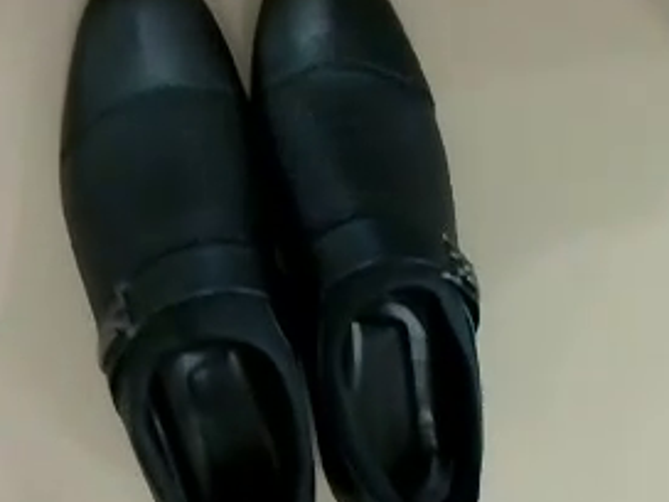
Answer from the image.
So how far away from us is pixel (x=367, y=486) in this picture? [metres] Approximately 0.348 metres
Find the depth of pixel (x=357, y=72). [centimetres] Approximately 36.7 centimetres
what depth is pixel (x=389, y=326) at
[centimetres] Approximately 34.4 centimetres
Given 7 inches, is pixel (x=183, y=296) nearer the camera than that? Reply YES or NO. NO
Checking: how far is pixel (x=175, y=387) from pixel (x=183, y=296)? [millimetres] Approximately 36 millimetres
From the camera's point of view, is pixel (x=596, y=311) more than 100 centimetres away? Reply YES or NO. NO
